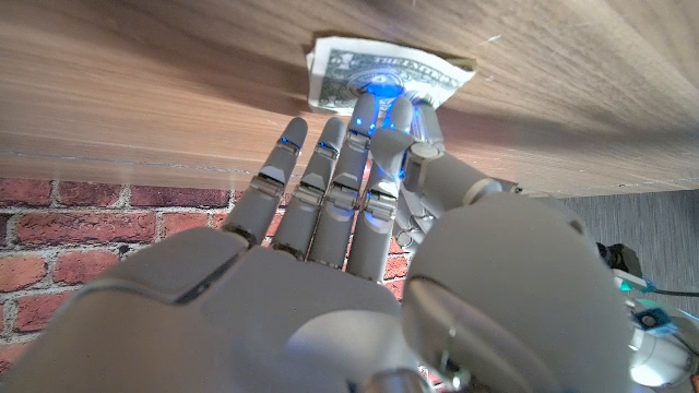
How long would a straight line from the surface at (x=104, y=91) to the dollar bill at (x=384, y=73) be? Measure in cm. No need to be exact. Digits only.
16
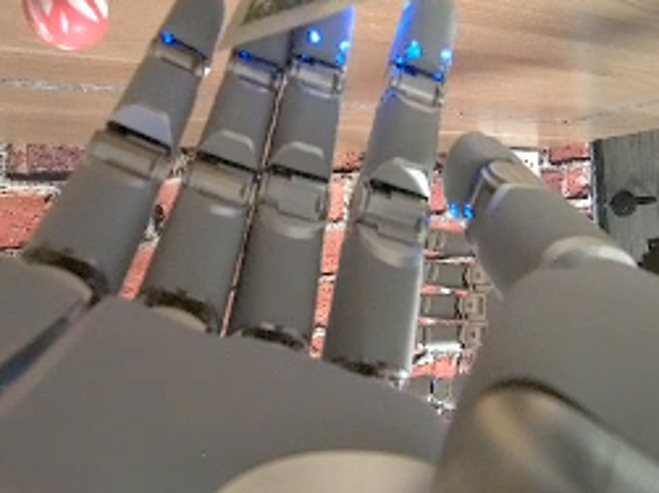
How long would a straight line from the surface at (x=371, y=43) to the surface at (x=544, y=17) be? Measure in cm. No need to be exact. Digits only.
11
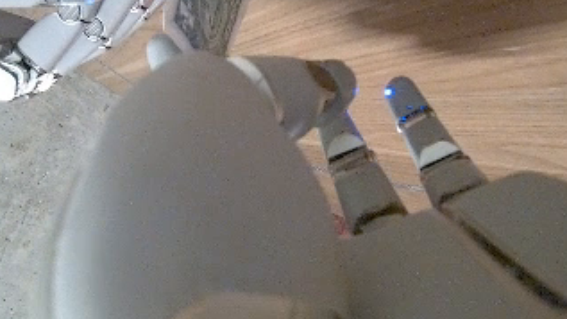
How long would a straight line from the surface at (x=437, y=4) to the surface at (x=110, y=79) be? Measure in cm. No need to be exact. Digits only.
71
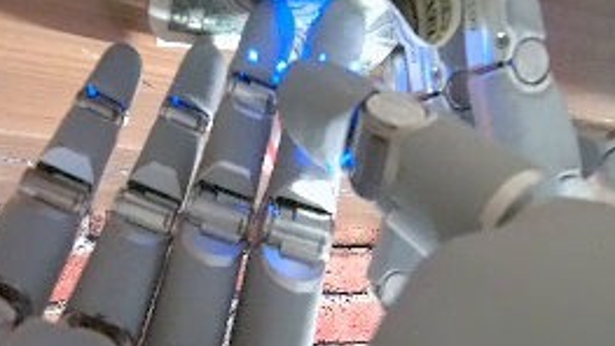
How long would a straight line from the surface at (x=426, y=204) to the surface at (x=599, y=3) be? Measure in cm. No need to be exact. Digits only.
9
